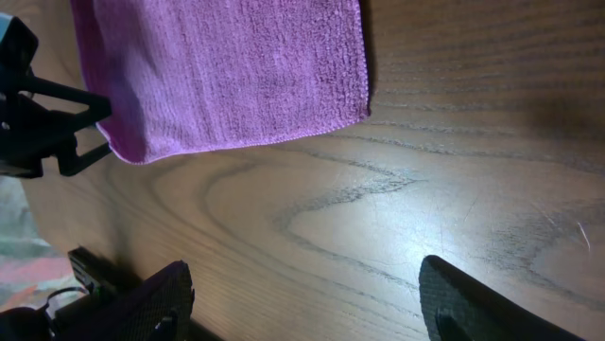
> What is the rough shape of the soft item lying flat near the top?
roughly rectangular
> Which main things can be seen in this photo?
purple cloth, wooden surface, black gripper parts
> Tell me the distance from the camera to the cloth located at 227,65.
roughly 21.3 centimeters
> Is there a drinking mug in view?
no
